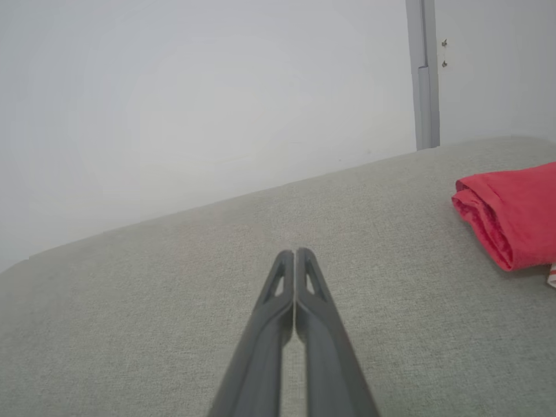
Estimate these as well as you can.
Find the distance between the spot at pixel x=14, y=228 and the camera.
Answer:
The depth is 76.5cm.
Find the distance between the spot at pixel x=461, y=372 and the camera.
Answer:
The depth is 16.9cm.
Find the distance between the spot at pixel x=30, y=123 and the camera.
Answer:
The depth is 62.5cm.
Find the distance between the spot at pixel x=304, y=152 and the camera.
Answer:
The depth is 66.1cm.
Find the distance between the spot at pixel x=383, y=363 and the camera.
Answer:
The depth is 18.9cm.
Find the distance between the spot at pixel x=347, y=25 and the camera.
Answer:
The depth is 53.7cm.
